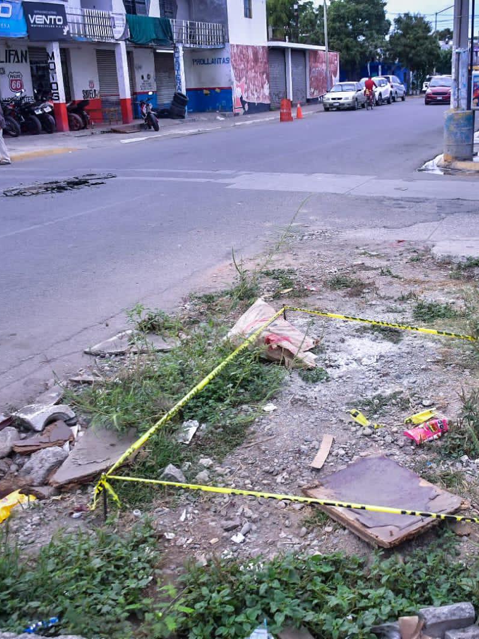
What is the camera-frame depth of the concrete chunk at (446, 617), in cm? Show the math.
Edge pixels: (422, 624), (475, 616)
Physical span across the line of sight ≈ 20.4 cm
Apparent span = √((475 - 422)² + (624 - 616)²) = 54 px
Focal length ≈ 730 px
Depth = focal length · physical span / apparent span = 730 · 20.4 / 54 = 275.8 cm
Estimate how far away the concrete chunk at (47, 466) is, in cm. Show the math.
Edge pixels: (65, 444), (29, 485)
Physical span across the line of sight ≈ 31.3 cm
Apparent span = √((65 - 29)² + (485 - 444)²) = 55 px
Depth = focal length · physical span / apparent span = 730 · 31.3 / 55 = 415.4 cm
